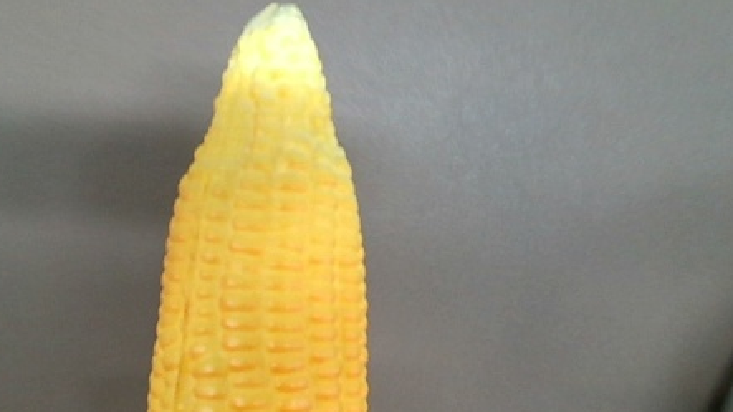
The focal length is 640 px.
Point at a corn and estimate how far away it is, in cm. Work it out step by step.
Location: (257, 381)
Opposite edges: (158, 338), (364, 338)
Size in the image = 364 - 158 = 206 px
Actual size ≈ 4.2 cm
Distance = focal length × actual size / size in the image = 640 × 4.2 / 206 = 13.0 cm
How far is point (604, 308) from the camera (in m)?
0.227
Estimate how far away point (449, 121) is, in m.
0.213
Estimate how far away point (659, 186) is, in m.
0.217
